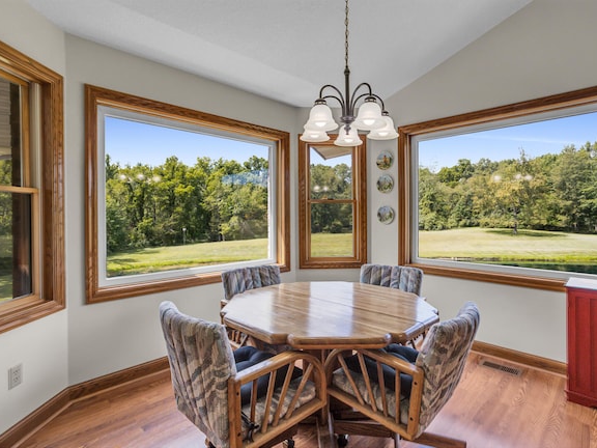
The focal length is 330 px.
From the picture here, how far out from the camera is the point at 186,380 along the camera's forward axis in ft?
4.62

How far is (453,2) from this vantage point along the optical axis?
240cm

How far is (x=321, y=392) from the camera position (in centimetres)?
158

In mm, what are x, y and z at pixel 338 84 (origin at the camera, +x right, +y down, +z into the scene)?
(401, -1384, 3282)

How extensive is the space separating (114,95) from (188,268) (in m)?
1.52

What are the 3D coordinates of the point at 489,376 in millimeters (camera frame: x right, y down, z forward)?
(1533, 1224, 2596)

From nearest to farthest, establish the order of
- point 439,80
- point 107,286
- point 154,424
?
point 154,424 < point 107,286 < point 439,80

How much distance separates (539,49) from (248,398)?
10.9ft

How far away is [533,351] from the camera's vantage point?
272cm

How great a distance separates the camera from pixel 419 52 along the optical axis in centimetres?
293

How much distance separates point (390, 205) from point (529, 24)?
76.7 inches

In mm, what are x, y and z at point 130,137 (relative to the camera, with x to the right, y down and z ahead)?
(-1367, -705, 2759)

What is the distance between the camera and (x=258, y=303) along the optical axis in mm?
2111

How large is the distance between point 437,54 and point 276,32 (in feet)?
5.20

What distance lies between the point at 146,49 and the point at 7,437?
2601 millimetres

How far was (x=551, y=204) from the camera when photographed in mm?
2763

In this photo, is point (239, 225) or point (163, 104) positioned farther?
point (239, 225)

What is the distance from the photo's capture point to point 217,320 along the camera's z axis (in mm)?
3177

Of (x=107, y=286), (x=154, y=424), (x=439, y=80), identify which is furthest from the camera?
(x=439, y=80)

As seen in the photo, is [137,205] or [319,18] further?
[137,205]

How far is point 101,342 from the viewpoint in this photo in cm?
247

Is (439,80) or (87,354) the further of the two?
(439,80)

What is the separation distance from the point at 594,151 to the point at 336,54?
7.28ft
